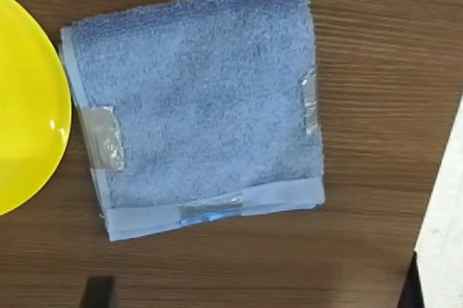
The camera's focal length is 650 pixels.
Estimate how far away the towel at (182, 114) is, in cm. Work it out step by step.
Real size ≈ 16.4 cm
Edges: (83, 131), (314, 92)
Size in the image = √((314 − 83)² + (131 − 92)²) = 234 px
Depth = focal length × real size / size in the image = 650 × 16.4 / 234 = 45.6 cm
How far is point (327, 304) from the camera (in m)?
0.56
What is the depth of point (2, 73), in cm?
45.0
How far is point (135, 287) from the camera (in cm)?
54.0
